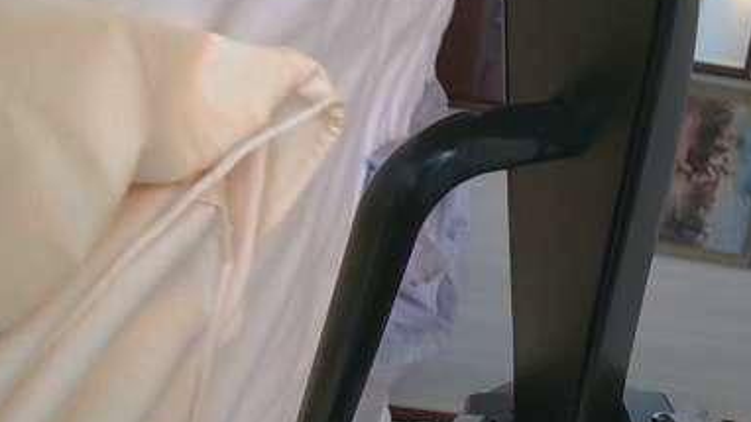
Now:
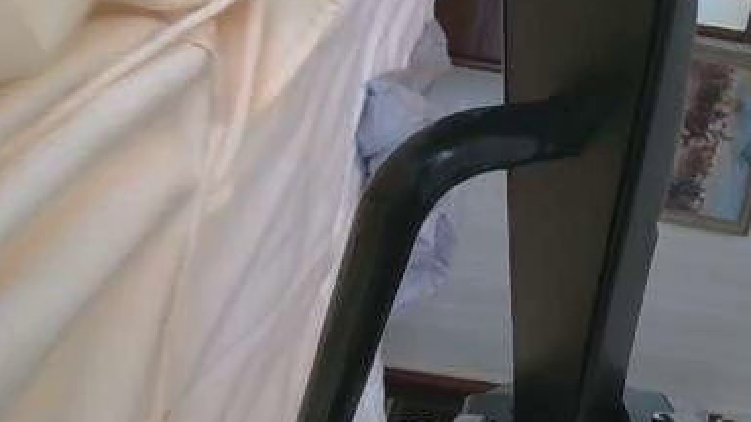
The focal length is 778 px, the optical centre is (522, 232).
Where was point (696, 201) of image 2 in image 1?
[700, 235]
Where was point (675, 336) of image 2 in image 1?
[682, 369]
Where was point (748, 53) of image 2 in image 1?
[747, 89]
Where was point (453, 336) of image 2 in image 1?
[461, 373]
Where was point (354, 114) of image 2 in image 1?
[357, 190]
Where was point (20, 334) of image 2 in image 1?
out of view
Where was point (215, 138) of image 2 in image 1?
[224, 278]
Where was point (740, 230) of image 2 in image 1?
[744, 263]
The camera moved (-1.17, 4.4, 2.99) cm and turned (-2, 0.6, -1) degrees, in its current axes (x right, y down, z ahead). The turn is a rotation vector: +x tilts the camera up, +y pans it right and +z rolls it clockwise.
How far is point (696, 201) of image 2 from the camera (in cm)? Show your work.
Match in image 1: (700, 235)
Lens distortion: small
Corrected for the turn = (700, 235) rotated by (2, -0.6, 1) degrees = (692, 211)
Parallax in y = 211 - 201 = 10 px
Pixels from centre = 211 - 232 = -21 px
Depth = (focal length · move down - pixels from centre · move ahead) / parallax = (778 · 4.4 - (-21) · 2.99) / 10 = (3423.2 - (-62.79)) / 10 = 3485.99 / 10 = 348.6 cm
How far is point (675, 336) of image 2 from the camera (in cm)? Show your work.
Match in image 1: (682, 369)
Lens distortion: small
Corrected for the turn = (682, 369) rotated by (2, -0.6, 1) degrees = (671, 344)
Parallax in y = 344 - 336 = 8 px, too small to triangulate
Estimated depth ≈ 375.8 cm
